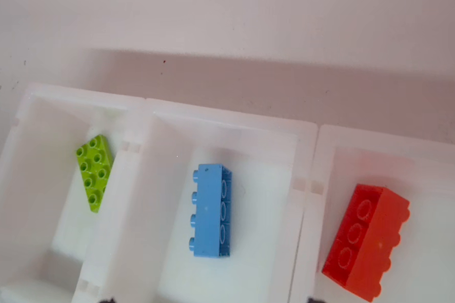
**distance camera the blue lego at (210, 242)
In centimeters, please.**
Roughly 24.6 centimeters

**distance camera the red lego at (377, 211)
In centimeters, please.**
Roughly 21.3 centimeters

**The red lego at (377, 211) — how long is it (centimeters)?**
Roughly 6.3 centimeters

